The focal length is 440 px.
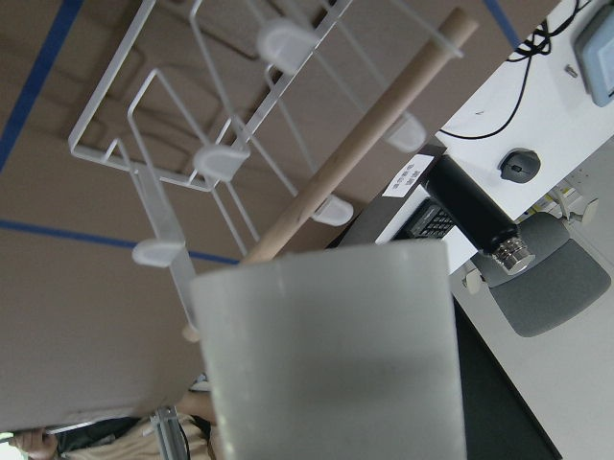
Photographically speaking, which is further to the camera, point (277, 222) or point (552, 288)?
point (552, 288)

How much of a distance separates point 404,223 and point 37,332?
0.641 m

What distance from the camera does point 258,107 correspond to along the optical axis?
39.6 cm

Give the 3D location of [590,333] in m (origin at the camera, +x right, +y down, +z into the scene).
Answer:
(1.312, 0.486, 2.055)

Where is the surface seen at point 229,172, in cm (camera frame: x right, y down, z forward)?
(-4.0, -2.9, 22.4)

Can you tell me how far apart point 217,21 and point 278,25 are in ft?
0.557

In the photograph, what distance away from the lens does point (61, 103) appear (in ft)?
1.045

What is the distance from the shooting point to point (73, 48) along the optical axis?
29.5 centimetres

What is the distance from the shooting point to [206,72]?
351mm

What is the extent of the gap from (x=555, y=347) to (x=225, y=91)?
227.9cm

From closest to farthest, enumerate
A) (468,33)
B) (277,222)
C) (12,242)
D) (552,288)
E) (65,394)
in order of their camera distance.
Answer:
(468,33), (277,222), (12,242), (65,394), (552,288)

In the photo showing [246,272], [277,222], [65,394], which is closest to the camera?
[246,272]

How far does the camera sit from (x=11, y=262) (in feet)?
1.322

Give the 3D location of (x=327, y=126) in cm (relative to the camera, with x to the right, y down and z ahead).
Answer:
(2.0, -10.4, 45.3)

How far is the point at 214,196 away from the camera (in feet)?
1.495

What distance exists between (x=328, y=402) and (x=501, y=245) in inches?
25.43

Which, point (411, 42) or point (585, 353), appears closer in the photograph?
point (411, 42)

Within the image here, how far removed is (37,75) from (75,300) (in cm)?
26.4

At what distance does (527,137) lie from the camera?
2.800 feet

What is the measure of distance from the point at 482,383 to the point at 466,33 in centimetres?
42.5

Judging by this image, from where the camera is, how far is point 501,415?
0.486 m

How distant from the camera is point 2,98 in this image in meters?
0.299
